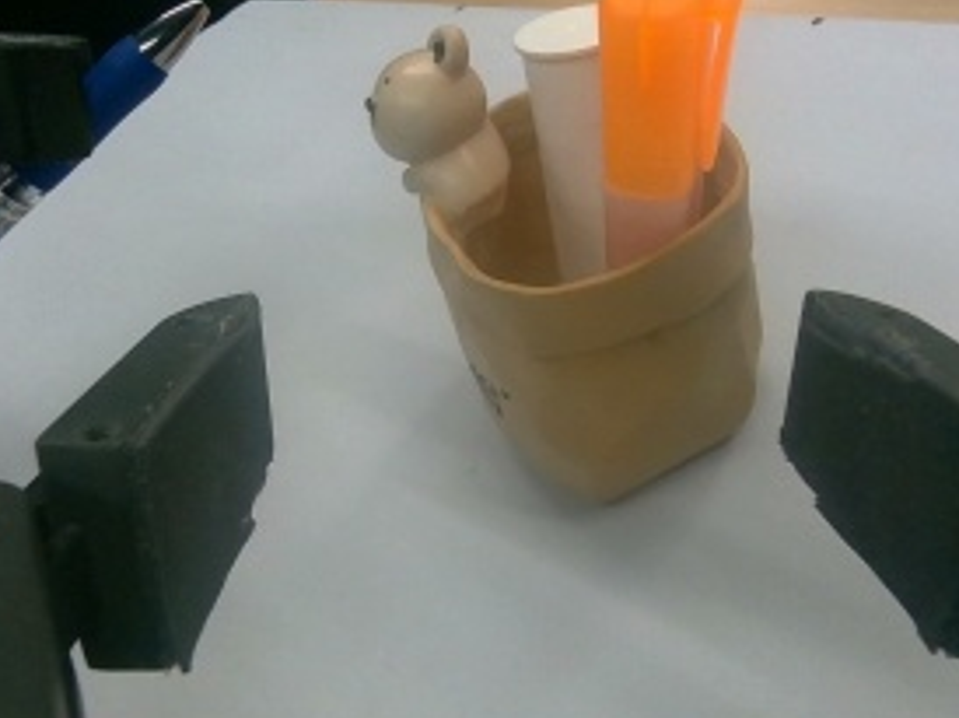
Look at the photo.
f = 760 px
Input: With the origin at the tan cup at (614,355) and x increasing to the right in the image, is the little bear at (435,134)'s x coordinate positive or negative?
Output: negative
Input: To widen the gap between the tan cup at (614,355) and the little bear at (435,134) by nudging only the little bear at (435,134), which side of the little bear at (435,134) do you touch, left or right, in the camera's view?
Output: right
